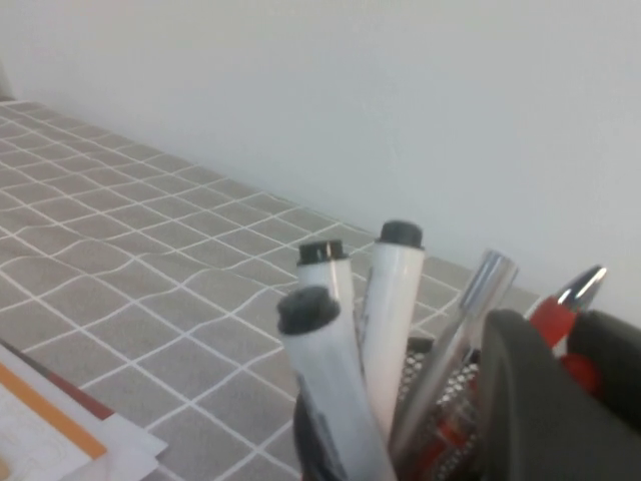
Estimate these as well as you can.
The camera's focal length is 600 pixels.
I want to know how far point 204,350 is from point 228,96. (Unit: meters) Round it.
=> 0.35 meters
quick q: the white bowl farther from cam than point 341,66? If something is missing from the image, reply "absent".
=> absent
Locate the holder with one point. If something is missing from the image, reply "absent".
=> 454,382
